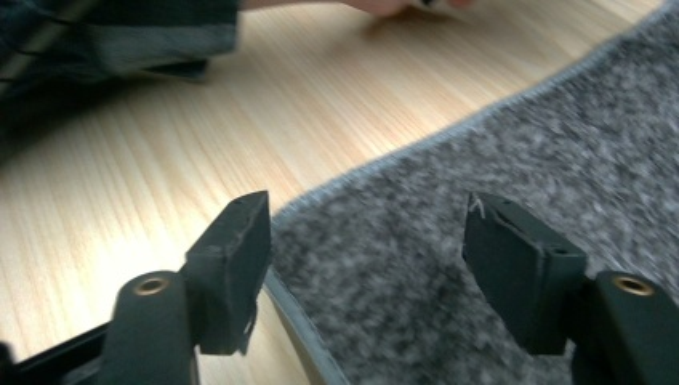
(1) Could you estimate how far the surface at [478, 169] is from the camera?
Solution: ~13.7 cm
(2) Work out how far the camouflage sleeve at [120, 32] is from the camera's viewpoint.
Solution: ~11.7 cm
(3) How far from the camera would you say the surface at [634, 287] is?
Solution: ~6.0 cm
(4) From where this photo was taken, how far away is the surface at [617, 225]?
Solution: ~12.7 cm
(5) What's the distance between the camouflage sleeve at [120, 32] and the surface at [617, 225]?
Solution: ~18.9 cm
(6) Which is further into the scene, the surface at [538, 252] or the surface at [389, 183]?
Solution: The surface at [389, 183]
